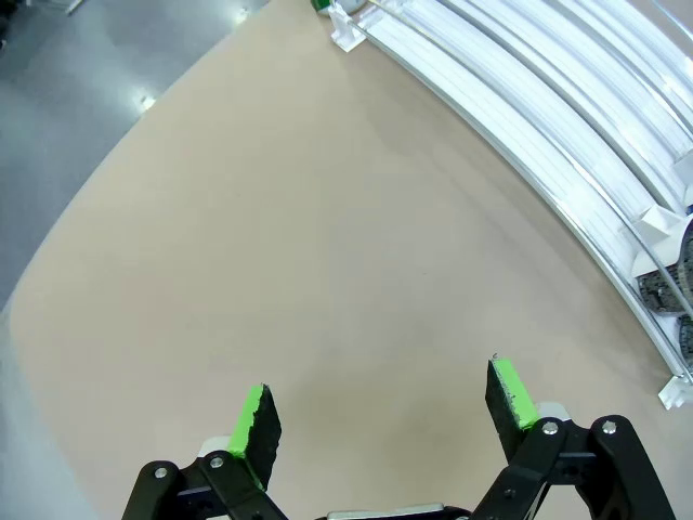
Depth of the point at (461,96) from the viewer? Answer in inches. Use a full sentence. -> The point at (461,96) sits 9.8 in from the camera.
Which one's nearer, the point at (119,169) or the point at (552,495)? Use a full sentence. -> Comparing the point at (119,169) with the point at (552,495), the nearer to the camera is the point at (552,495).
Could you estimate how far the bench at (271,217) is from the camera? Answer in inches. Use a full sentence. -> The camera is separated from the bench at (271,217) by 10.7 in.
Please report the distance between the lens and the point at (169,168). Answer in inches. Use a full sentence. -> The estimated depth of the point at (169,168) from the camera is 11.6 in.
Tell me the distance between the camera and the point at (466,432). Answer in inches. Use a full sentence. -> The picture puts the point at (466,432) at a depth of 9.3 in.
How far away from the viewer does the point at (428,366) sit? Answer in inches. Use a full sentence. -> From the look of it, the point at (428,366) is 9.6 in from the camera.
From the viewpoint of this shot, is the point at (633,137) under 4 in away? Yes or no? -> no
